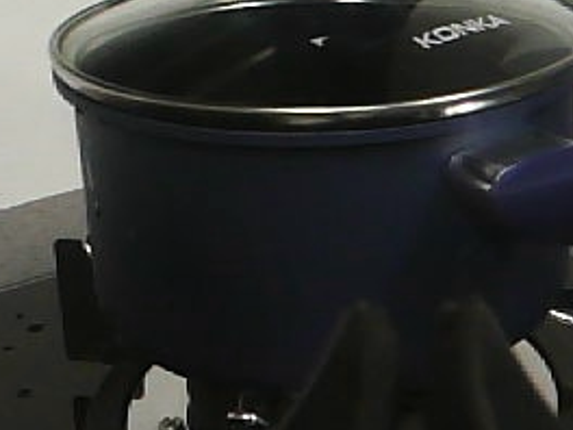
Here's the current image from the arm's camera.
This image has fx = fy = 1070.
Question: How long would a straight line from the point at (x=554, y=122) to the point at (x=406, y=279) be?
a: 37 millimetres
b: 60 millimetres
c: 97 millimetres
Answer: b

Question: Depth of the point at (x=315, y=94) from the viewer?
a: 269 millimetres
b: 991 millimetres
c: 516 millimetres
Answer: a

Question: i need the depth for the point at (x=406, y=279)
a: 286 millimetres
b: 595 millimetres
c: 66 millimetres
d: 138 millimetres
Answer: a

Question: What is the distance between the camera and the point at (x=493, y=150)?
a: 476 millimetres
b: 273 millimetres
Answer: b

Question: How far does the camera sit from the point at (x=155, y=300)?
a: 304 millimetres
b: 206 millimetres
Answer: a

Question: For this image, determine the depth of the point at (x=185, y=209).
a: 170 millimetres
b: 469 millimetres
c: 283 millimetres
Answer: c

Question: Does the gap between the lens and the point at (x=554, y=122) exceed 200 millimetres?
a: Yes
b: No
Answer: a

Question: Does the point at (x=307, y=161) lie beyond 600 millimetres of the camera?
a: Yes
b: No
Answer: b

